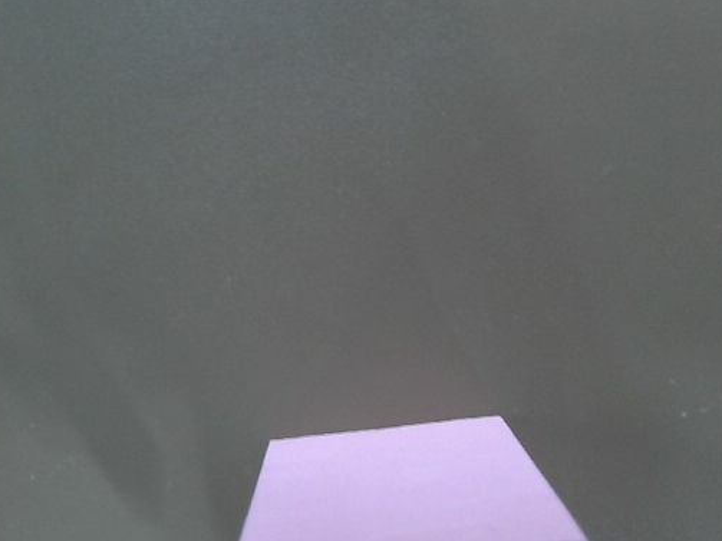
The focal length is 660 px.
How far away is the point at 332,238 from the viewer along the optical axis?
0.17m

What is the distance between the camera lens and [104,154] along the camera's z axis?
0.17 m

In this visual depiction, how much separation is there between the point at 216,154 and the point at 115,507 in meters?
0.10

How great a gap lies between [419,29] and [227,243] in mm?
72

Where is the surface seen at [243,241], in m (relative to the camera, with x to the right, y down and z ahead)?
(-0.031, -0.007, 0.171)

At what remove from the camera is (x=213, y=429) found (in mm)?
177

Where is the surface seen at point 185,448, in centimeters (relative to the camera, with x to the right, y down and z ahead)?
(-4.8, 4.8, 17.8)

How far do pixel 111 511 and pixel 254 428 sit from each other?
0.05 m

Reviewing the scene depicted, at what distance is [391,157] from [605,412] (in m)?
0.09

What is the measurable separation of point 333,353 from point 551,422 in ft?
0.20

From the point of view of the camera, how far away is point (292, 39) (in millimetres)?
165

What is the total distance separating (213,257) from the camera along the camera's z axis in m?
0.17

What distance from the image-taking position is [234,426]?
17.7 centimetres

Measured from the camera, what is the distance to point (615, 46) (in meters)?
0.17

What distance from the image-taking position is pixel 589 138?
6.62 inches

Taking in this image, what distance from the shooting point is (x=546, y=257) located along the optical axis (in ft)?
0.56

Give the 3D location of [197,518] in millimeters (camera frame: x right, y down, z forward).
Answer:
(-45, 69, 181)

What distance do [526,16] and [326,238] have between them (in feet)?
0.24
